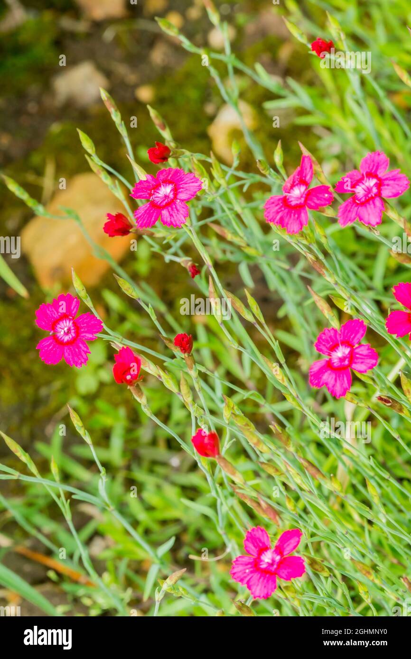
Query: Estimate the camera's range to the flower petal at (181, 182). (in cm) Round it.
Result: Approximately 22 centimeters
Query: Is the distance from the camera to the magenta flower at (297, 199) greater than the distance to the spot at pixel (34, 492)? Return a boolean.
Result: False
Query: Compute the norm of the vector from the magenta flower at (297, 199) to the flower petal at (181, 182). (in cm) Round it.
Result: Approximately 3 centimeters
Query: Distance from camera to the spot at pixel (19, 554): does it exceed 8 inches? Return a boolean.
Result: True
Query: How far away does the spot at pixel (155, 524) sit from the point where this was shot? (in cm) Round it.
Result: Approximately 31 centimeters
